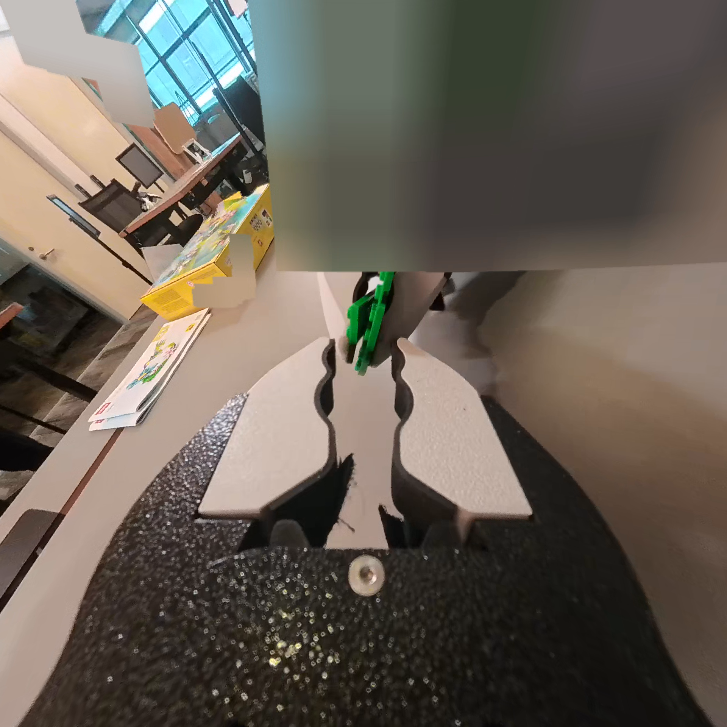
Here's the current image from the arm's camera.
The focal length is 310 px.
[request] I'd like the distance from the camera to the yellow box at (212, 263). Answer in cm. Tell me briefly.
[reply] I'd say 44.4 centimeters.
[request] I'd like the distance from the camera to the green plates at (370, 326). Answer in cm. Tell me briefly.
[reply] I'd say 13.0 centimeters.
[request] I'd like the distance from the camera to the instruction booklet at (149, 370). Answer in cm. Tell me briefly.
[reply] I'd say 45.6 centimeters.
